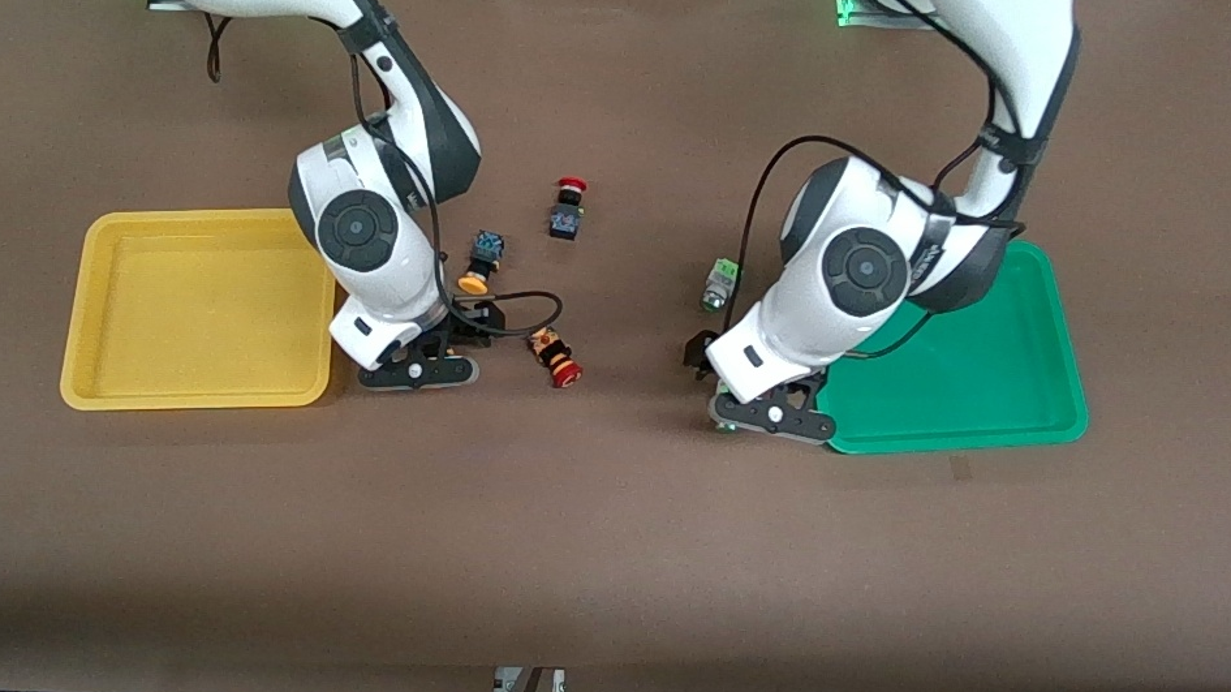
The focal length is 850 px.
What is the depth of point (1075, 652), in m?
0.974
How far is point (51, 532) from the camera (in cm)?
101.2
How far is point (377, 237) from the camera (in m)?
0.711
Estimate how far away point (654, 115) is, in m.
1.196
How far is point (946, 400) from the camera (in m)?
1.064
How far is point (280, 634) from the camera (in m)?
0.980
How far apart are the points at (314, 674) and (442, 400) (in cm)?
34.2
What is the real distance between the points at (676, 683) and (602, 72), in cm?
80.4
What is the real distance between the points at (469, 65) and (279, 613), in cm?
76.6
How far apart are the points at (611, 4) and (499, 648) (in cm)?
88.9
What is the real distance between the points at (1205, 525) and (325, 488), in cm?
106.1
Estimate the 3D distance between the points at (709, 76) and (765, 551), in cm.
65.5
